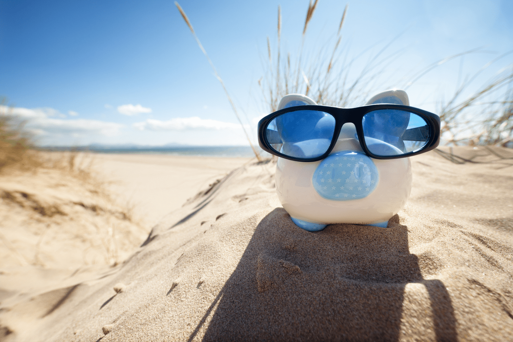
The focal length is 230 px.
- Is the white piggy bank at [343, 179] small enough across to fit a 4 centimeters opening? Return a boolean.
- False
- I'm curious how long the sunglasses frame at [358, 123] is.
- 13.7 centimeters.
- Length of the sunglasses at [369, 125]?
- 14.1 centimeters.
